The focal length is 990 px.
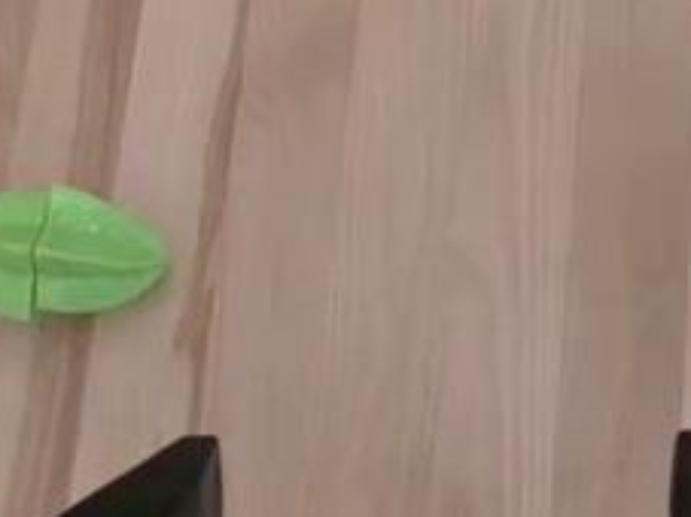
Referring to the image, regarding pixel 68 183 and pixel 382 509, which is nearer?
pixel 382 509

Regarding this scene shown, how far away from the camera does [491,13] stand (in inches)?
16.38

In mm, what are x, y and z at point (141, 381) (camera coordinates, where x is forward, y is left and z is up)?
(393, 81, -50)

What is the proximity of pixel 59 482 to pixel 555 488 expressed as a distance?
19.4 centimetres

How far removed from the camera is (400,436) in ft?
1.25

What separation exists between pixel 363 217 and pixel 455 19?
9.3cm

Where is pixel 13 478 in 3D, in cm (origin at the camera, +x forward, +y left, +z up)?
(38.8, 13.2, -8.8)

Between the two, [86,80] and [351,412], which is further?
[86,80]

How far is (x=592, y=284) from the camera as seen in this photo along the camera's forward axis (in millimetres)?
388

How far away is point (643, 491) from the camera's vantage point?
37.0 centimetres

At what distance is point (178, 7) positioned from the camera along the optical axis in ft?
1.40

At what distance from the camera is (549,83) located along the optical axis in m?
0.41

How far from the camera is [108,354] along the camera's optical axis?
39.6 cm

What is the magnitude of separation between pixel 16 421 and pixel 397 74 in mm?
210

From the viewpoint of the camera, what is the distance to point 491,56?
412 mm

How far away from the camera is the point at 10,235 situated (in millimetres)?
370

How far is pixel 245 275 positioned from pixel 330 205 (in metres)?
0.04

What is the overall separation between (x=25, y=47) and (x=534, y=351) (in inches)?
9.86

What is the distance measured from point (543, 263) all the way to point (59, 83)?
0.711ft

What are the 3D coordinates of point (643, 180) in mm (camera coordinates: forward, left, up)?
(396, -119, 31)
